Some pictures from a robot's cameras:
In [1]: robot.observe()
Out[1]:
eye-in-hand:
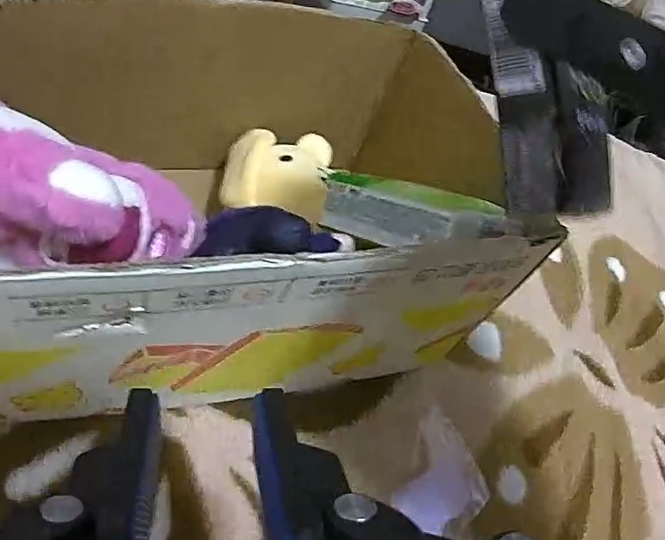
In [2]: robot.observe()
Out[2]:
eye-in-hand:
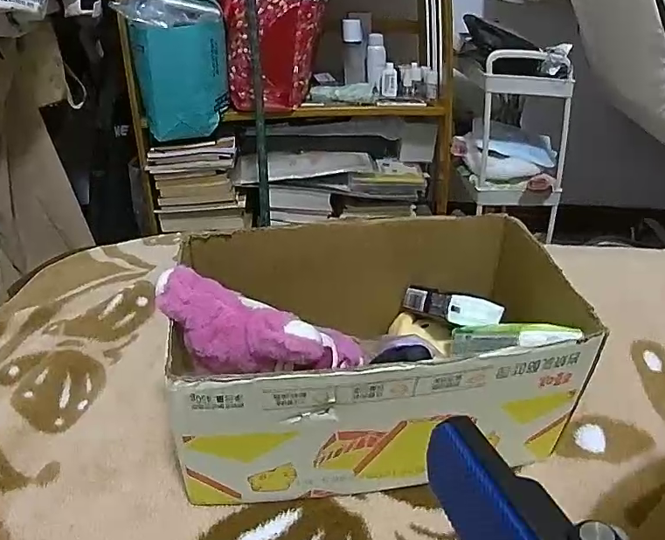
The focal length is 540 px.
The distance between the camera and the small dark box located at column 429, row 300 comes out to 374 mm.
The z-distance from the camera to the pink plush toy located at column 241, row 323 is 269 mm.
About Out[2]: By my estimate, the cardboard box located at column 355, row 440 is 282 mm from the camera.
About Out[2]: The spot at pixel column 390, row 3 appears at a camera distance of 1249 mm.
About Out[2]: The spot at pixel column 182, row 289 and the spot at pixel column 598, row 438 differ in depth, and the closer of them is the spot at pixel column 182, row 289.
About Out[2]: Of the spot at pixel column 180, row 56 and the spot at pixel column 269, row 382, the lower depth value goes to the spot at pixel column 269, row 382.
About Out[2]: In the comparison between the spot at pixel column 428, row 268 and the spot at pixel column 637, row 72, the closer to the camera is the spot at pixel column 428, row 268.
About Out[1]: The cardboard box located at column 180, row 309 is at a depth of 146 mm.
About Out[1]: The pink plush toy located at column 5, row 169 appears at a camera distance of 116 mm.
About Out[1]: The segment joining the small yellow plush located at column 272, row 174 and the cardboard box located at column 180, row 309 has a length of 125 mm.
